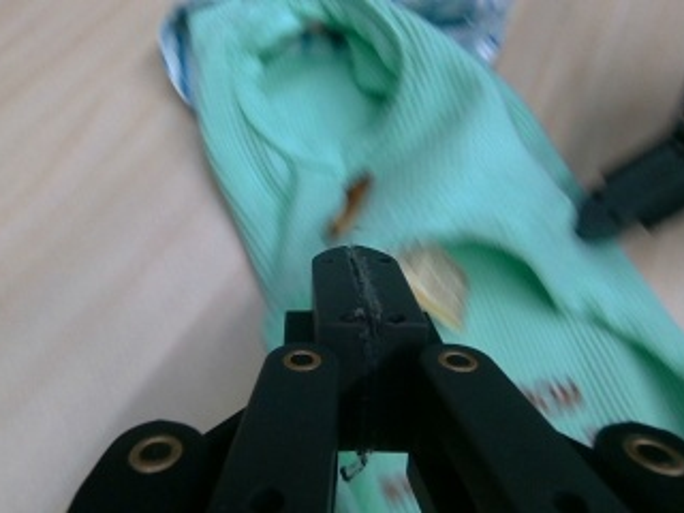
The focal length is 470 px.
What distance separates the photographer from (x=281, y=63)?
0.624 feet

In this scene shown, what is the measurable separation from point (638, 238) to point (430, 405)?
0.560ft

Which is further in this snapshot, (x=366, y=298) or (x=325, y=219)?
(x=325, y=219)

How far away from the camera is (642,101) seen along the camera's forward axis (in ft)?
0.756

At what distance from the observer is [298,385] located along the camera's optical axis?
62 mm

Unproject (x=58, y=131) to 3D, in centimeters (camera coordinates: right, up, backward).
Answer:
(-10.8, 4.8, -16.9)

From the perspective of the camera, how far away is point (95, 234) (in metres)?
0.156

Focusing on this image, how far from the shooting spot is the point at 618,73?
0.236m

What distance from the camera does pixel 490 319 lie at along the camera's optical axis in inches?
6.50

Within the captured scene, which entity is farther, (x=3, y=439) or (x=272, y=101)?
(x=272, y=101)

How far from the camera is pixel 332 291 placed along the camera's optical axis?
85 millimetres

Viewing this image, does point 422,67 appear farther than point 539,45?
No

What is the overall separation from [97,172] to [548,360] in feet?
0.576

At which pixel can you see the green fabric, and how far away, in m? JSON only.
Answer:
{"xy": [411, 182], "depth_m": 0.160}

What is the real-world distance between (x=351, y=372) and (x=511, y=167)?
11.8cm

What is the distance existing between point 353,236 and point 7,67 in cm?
15.6

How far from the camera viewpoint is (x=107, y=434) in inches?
5.20

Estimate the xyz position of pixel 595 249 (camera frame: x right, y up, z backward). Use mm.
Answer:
(92, 3, -175)
